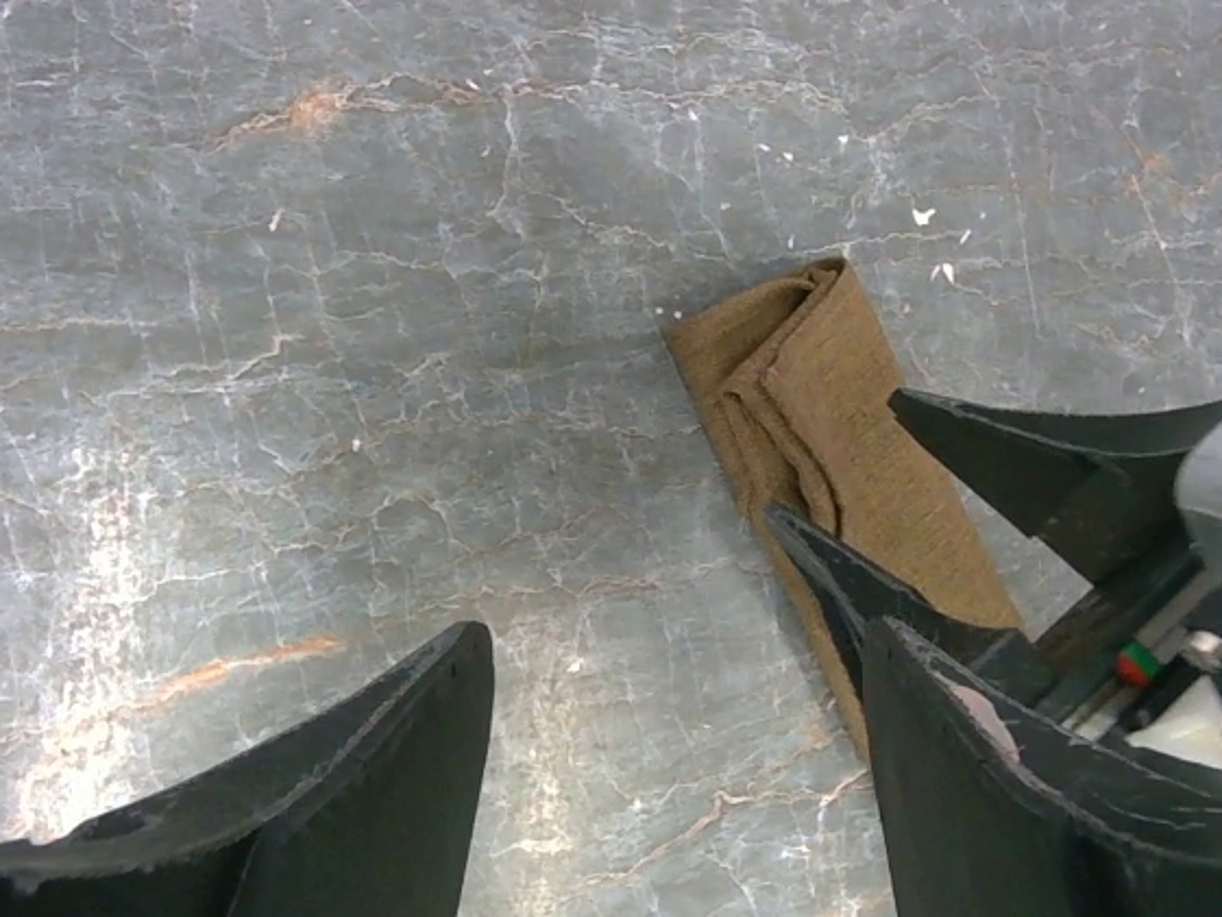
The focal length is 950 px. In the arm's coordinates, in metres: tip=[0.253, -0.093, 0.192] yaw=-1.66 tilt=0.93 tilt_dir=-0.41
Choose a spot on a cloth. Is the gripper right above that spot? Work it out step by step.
Cloth: pixel (783, 358)
Where the gripper would land: (465, 570)
Offset right in the picture: about 0.094 m
Offset up in the picture: about 0.069 m
Picture right, in the arm's axes = (cos(yaw), sin(yaw)) = (cos(-1.66), sin(-1.66)) = (-0.089, -0.996)
Picture up, in the arm's axes = (-sin(yaw), cos(yaw)) = (0.996, -0.089)
Move = offset right * picture right + offset up * picture up = 0.094 * (-0.089, -0.996) + 0.069 * (0.996, -0.089) = (0.060, -0.100) m
Goal = tip + move = (0.253, -0.093) + (0.060, -0.100) = (0.313, -0.193) m
Length of the move = sqrt(0.060^2 + (-0.100)^2) = 0.117 m
Lined up (within 0.02 m)? 0.117 >= 0.02, so no
